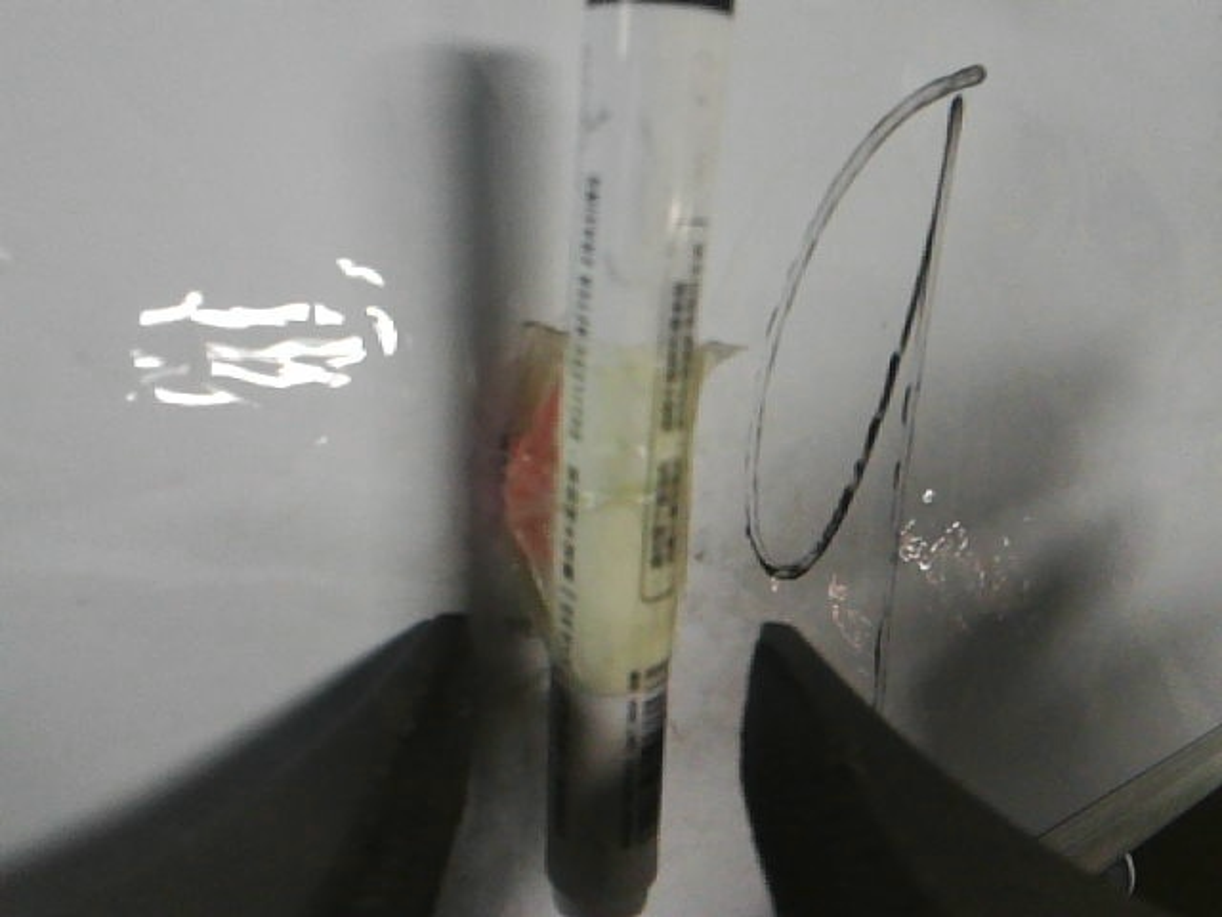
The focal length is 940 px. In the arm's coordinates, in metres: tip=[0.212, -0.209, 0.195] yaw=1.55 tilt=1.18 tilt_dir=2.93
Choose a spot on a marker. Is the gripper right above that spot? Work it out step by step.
Marker: pixel (655, 52)
Going straight down, the gripper lands at: (608, 688)
Offset right in the picture ≈ -0.026 m, ignoring height (the point only appears right of the landing spot because of the viewpoint)
Offset up in the picture ≈ 0.035 m
Picture right, in the arm's axes = (cos(yaw), sin(yaw)) = (cos(1.55), sin(1.55)) = (0.021, 1.000)
Picture up, in the arm's axes = (-sin(yaw), cos(yaw)) = (-1.000, 0.021)
Move = offset right * picture right + offset up * picture up = -0.026 * (0.021, 1.000) + 0.035 * (-1.000, 0.021) = (-0.036, -0.025) m
New position = tip + move = (0.212, -0.209) + (-0.036, -0.025) = (0.176, -0.234) m
Length of the move = sqrt((-0.036)^2 + (-0.025)^2) = 0.044 m
Lined up (within 0.02 m)? 0.044 >= 0.02, so no
